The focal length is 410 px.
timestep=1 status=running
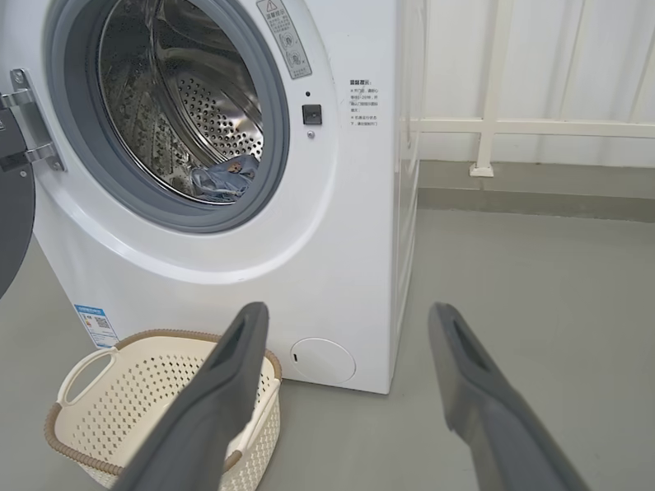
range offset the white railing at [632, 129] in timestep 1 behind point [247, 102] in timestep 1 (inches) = 9.1
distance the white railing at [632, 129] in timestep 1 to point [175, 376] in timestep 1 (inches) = 46.1
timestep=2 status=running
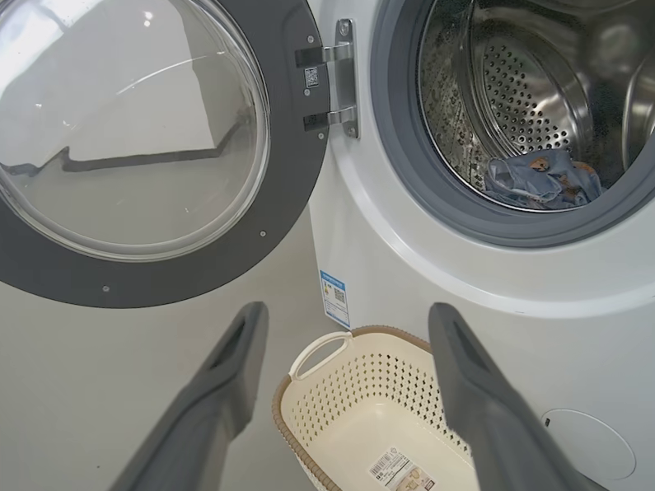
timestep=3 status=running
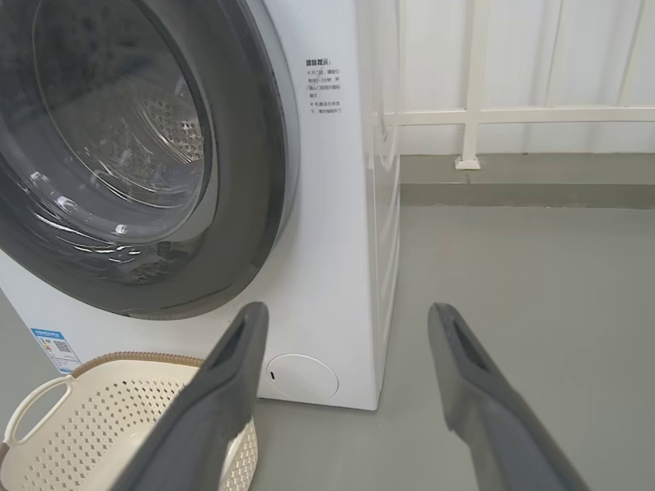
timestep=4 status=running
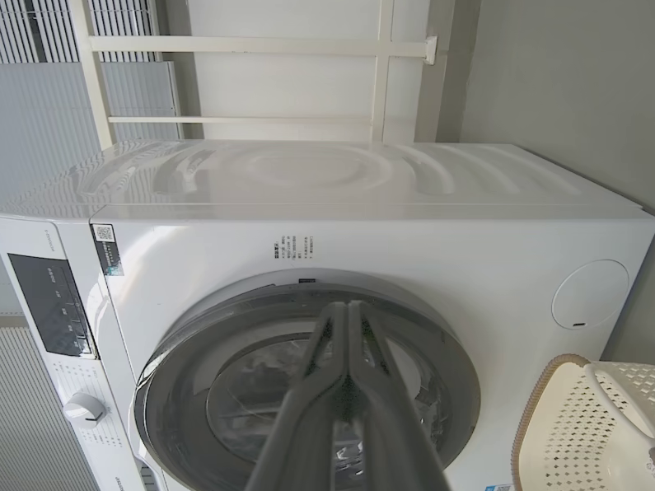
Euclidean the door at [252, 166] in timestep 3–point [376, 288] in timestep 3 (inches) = 8.7
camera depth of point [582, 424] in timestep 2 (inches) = 17.1
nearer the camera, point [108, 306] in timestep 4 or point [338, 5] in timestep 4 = point [108, 306] in timestep 4
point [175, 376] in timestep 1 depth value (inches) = 25.4
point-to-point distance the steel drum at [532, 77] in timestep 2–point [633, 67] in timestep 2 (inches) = 5.3
